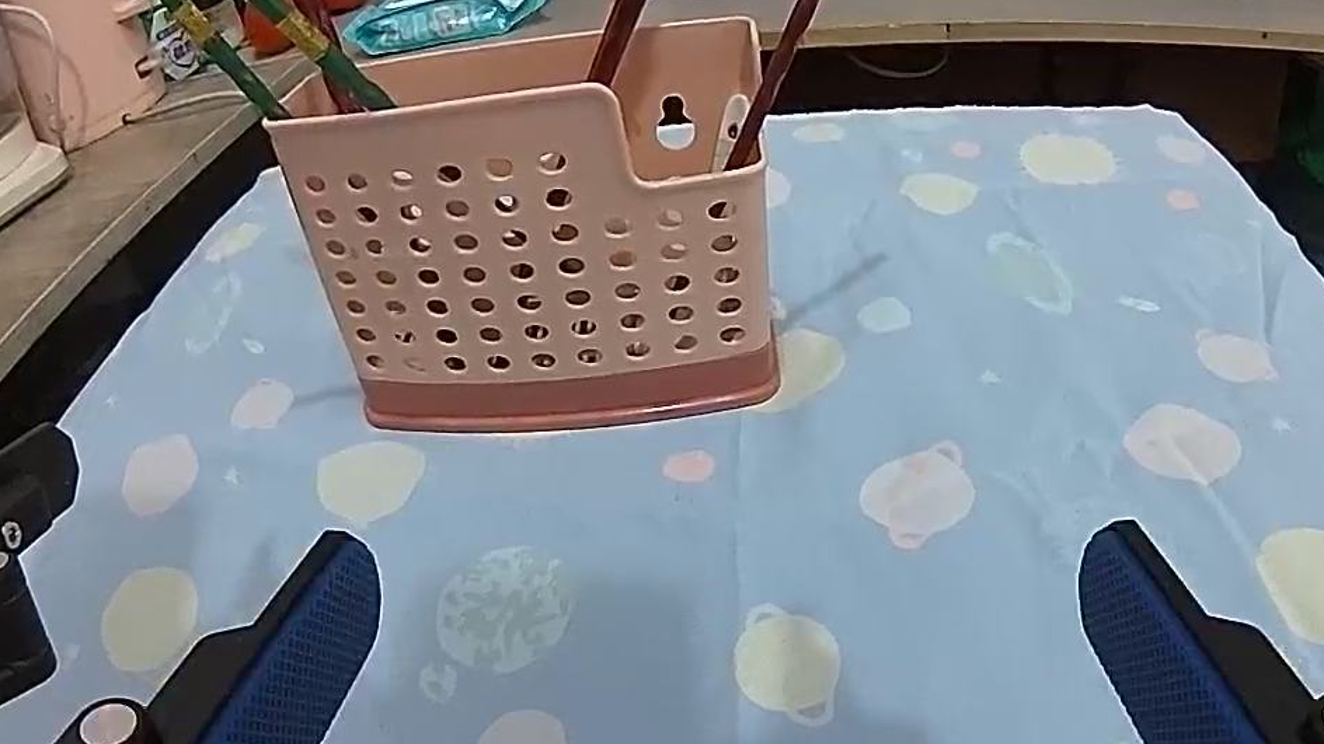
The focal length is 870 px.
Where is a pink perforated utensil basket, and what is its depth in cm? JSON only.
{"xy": [535, 250], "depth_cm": 31.2}
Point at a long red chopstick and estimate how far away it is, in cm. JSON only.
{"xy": [800, 23], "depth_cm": 31.8}
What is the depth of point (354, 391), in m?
0.38
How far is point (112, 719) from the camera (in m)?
0.06
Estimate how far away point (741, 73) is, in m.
0.34
